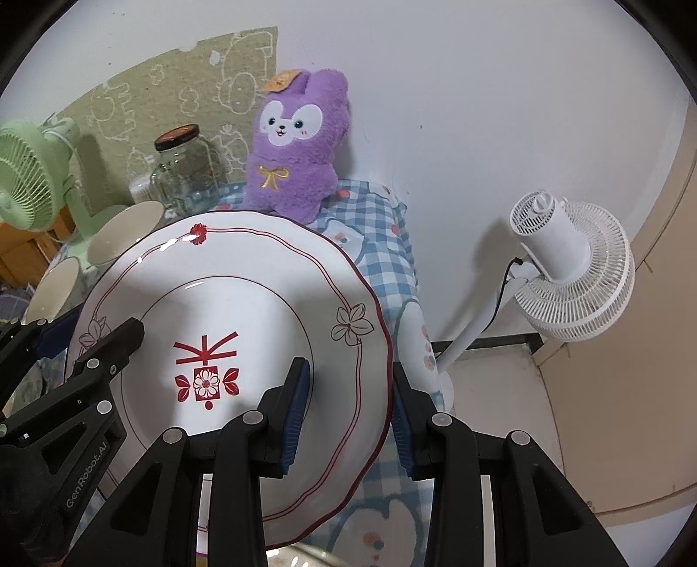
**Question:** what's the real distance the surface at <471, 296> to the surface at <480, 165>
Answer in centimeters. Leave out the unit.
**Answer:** 42.7

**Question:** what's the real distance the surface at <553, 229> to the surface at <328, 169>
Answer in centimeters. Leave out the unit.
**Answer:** 33.8

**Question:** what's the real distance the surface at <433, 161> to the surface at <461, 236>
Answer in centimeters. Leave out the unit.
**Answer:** 20.4

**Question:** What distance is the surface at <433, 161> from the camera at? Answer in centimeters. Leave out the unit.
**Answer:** 41.1

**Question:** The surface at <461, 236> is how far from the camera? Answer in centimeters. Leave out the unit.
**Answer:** 55.4

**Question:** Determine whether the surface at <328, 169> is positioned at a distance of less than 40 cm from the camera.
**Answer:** yes

